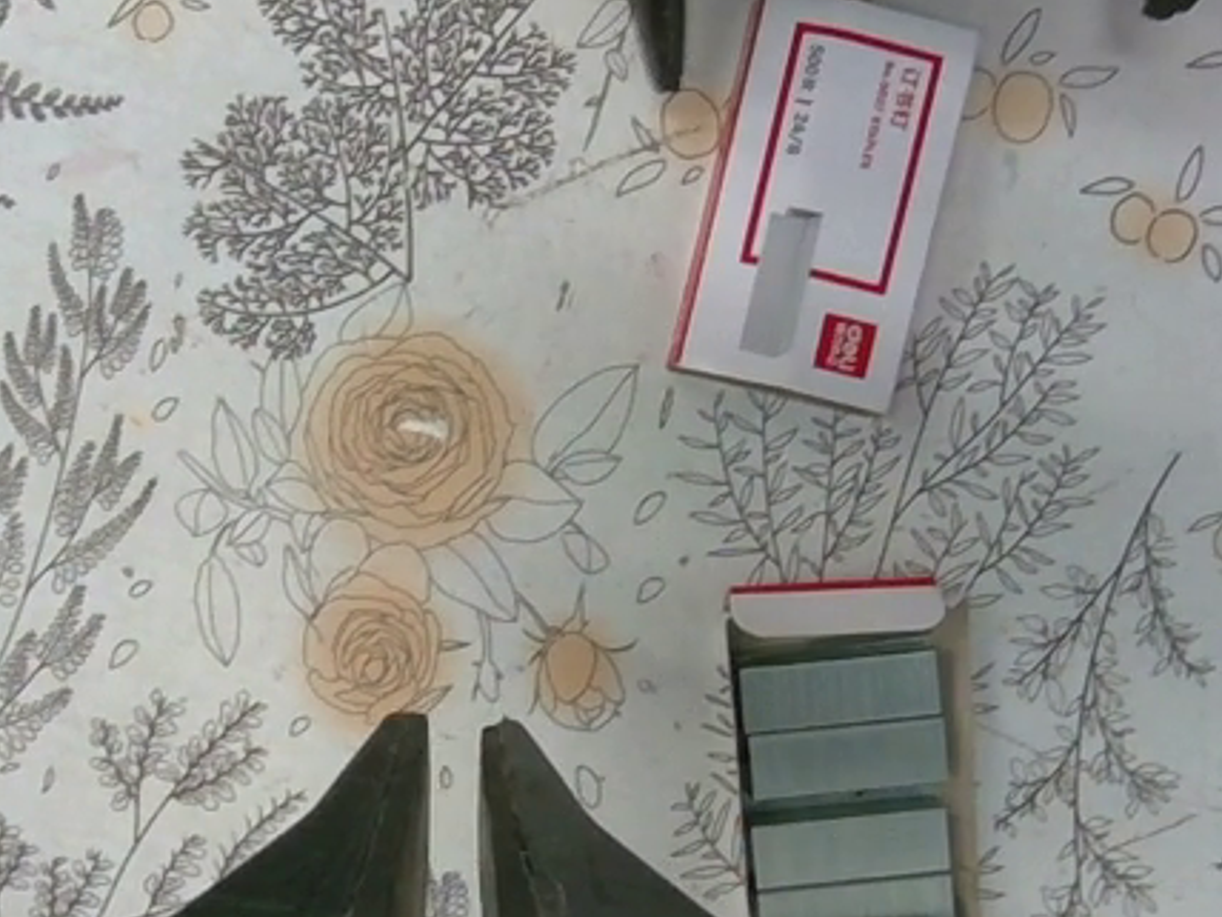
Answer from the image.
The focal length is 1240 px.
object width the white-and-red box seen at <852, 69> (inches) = 1.5
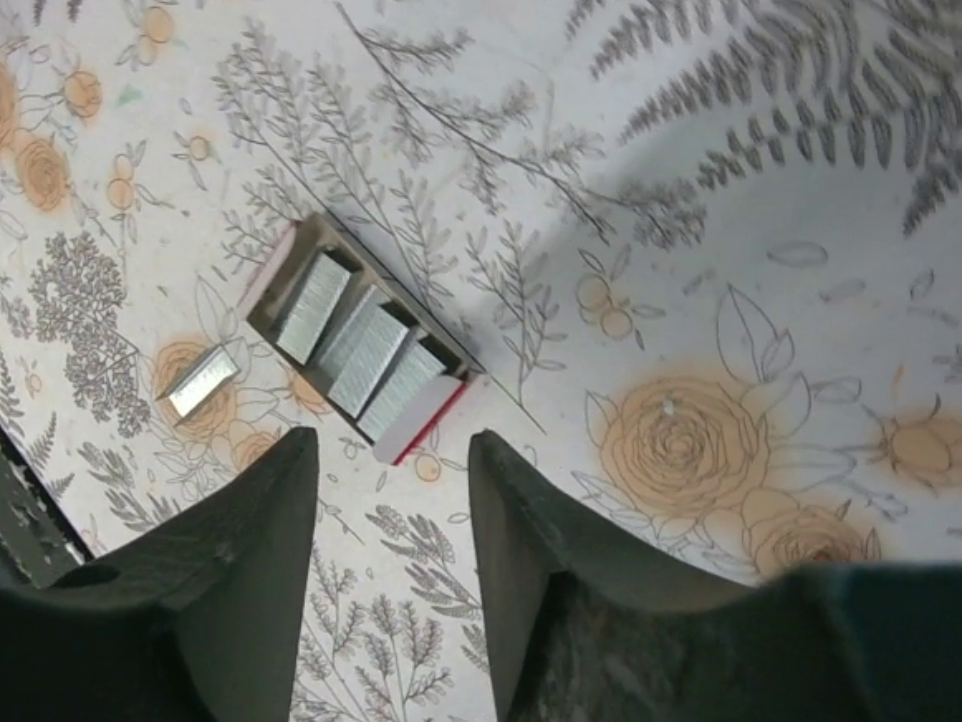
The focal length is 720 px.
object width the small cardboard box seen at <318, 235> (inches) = 1.7
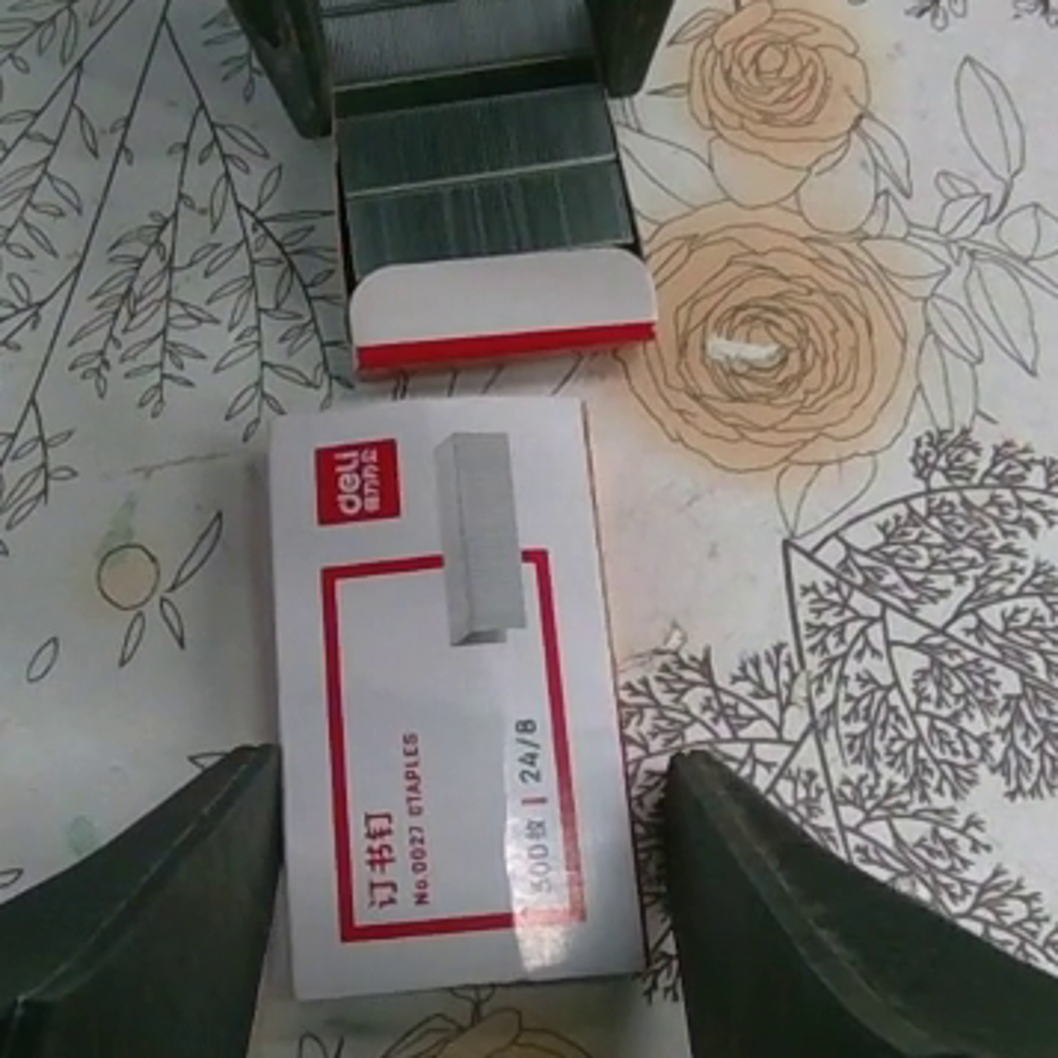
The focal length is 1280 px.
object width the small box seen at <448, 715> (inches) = 1.5
